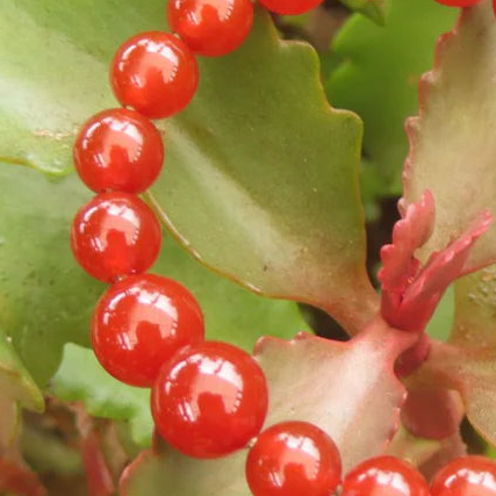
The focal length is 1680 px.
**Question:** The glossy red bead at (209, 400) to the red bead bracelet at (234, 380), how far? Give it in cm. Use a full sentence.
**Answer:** The actual distance between the glossy red bead at (209, 400) and the red bead bracelet at (234, 380) is close to 0.3 centimetres.

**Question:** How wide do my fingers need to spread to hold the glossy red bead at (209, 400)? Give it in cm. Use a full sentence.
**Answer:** The glossy red bead at (209, 400) has a width of 1.1 centimetres.

